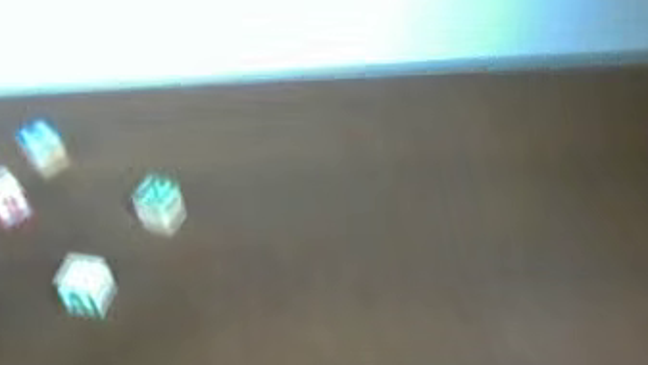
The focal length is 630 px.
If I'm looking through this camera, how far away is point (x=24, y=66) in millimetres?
Depth: 669 mm.
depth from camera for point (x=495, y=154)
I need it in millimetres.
605 mm.
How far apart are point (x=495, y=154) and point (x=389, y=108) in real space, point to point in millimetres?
Around 121 mm, point to point.
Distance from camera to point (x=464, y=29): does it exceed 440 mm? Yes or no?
Yes
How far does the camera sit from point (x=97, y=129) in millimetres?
Point (x=97, y=129) sits about 635 mm away.
